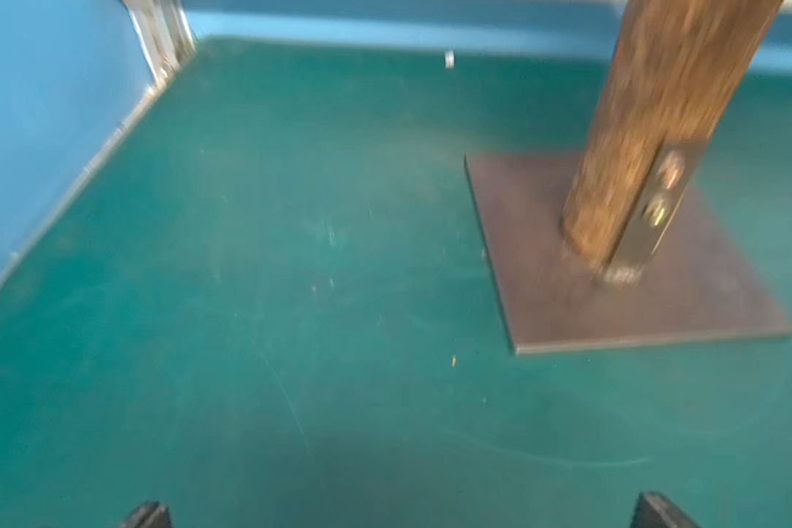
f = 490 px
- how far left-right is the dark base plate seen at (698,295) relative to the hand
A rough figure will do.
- Right 6 in
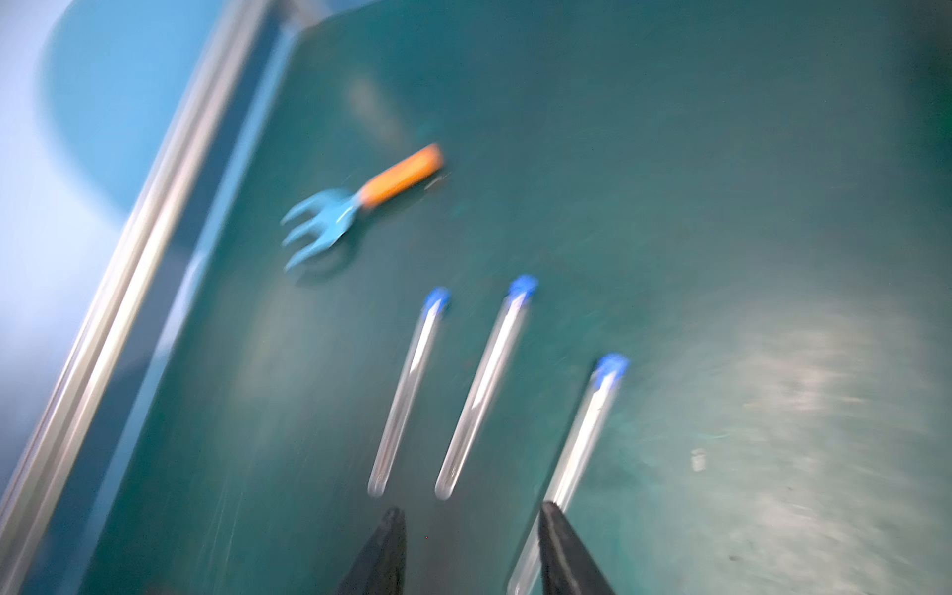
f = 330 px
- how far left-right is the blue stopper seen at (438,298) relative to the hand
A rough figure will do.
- Left 1 in
